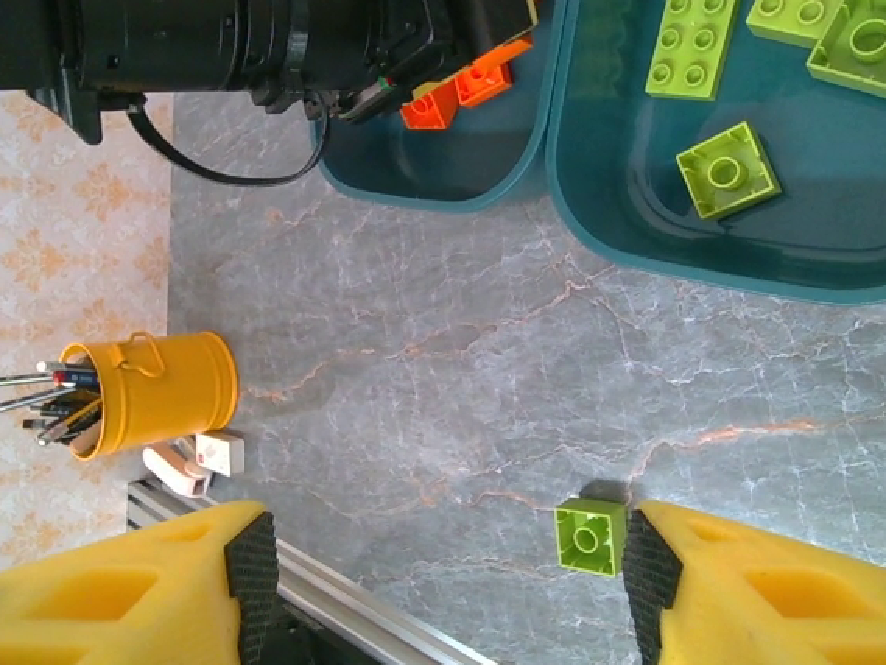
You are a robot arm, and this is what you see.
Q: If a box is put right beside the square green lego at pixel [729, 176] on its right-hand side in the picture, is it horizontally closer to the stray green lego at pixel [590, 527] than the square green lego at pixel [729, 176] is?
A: no
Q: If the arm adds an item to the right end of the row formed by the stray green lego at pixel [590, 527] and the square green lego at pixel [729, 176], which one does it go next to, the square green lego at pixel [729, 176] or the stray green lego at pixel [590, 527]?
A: the square green lego
